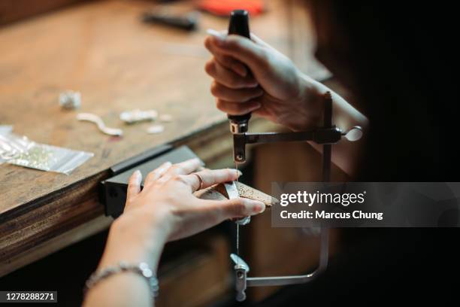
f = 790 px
The bigger of the two, the black handle grip at (241, 31) or the silver bracelet at (122, 269), is the black handle grip.
Edge to edge, the black handle grip at (241, 31) spans 2.1 cm.
The silver bracelet at (122, 269) has a depth from the camera of 67.6 cm.
